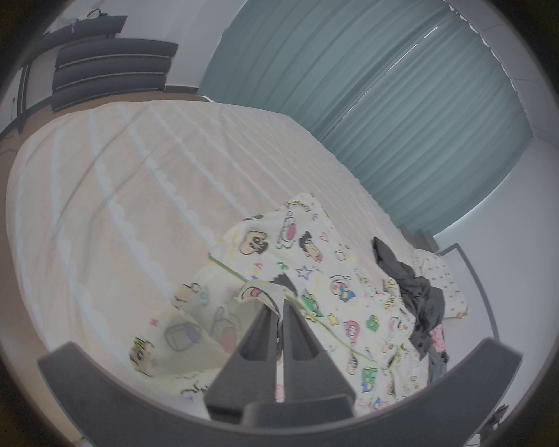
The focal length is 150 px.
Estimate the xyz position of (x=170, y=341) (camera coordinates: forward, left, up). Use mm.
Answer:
(93, 94, -103)

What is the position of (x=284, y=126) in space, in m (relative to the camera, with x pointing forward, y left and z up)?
(0.761, -0.033, 0.547)

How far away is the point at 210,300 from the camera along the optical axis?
137 millimetres

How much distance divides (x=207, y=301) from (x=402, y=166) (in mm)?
1694

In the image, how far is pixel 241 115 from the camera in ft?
1.682

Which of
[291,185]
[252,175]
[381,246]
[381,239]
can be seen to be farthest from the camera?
[381,239]

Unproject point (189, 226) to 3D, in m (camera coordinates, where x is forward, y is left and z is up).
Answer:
(0.172, 0.112, -0.004)

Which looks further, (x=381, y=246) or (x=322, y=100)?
(x=322, y=100)

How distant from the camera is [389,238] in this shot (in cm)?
73.5

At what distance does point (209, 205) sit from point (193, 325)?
156mm

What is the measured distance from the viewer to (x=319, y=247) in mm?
288

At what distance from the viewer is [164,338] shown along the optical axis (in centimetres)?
9.1

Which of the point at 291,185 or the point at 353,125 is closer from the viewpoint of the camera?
the point at 291,185

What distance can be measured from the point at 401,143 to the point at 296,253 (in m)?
1.524

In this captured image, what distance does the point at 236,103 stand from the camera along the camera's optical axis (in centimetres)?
139.7

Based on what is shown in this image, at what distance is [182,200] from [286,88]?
1588mm

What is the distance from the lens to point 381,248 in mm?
463

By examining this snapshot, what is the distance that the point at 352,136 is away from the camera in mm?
1171

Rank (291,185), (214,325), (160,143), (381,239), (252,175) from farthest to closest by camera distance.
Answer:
(381,239), (291,185), (252,175), (160,143), (214,325)

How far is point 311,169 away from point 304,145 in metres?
0.283

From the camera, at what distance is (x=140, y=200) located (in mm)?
146

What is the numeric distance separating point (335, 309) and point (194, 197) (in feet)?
0.928

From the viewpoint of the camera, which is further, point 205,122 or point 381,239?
point 381,239
